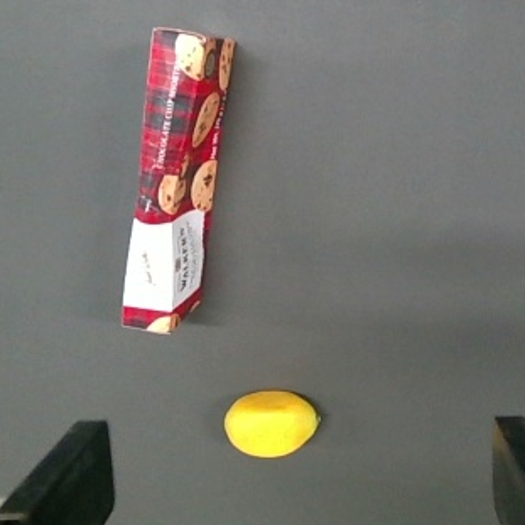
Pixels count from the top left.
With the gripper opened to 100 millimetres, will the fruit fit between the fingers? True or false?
true
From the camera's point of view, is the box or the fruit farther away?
the fruit
